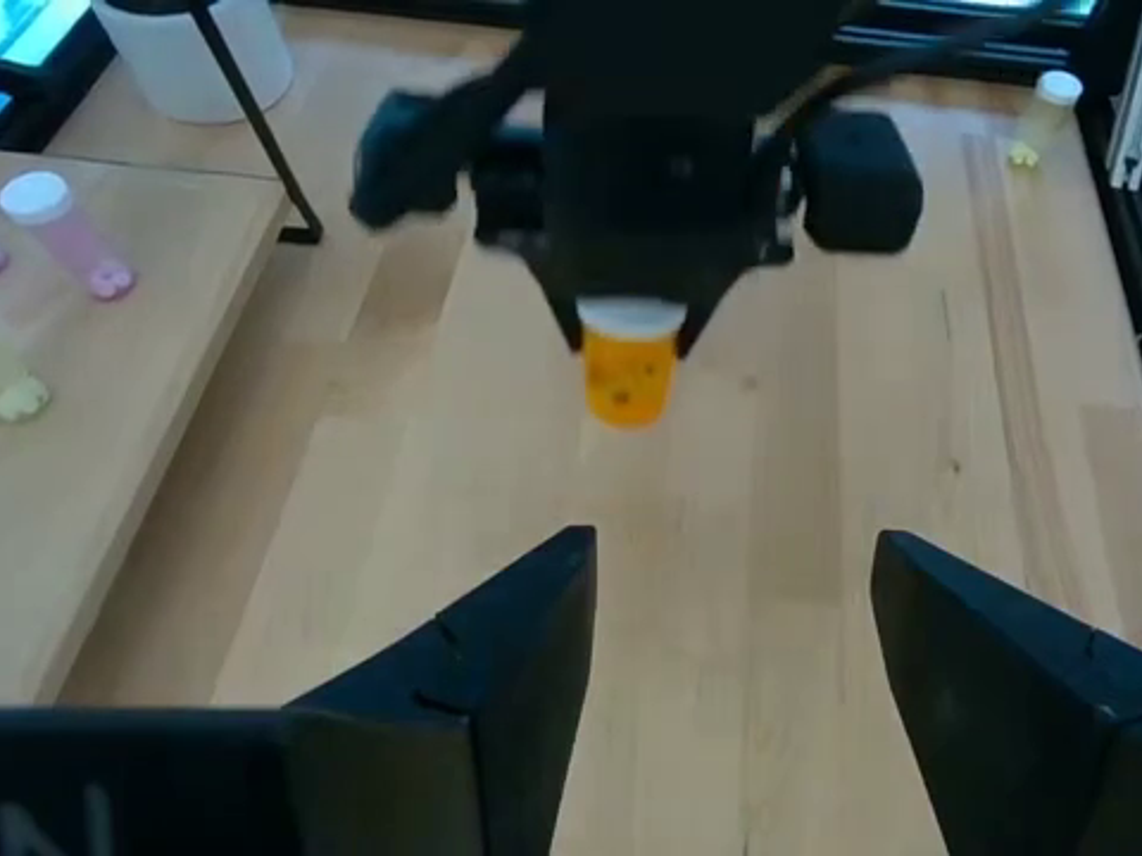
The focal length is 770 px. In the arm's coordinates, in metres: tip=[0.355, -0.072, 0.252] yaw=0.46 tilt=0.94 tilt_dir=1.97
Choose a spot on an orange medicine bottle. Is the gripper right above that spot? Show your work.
Orange medicine bottle: pixel (626, 381)
Going straight down, the gripper lands at: (646, 821)
Offset right in the image ~ -0.016 m
Offset up in the image ~ 0.151 m
Image right, in the arm's axes = (cos(yaw), sin(yaw)) = (cos(0.46), sin(0.46)) = (0.896, 0.444)
Image up, in the arm's axes = (-sin(yaw), cos(yaw)) = (-0.444, 0.896)
Move = offset right * image right + offset up * image up = -0.016 * (0.896, 0.444) + 0.151 * (-0.444, 0.896) = (-0.081, 0.128) m
New position = tip + move = (0.355, -0.072) + (-0.081, 0.128) = (0.274, 0.056) m
Distance to move = sqrt((-0.081)**2 + 0.128**2) = 0.151 m
Lined up (within 0.02 m)? 0.151 >= 0.02, so no
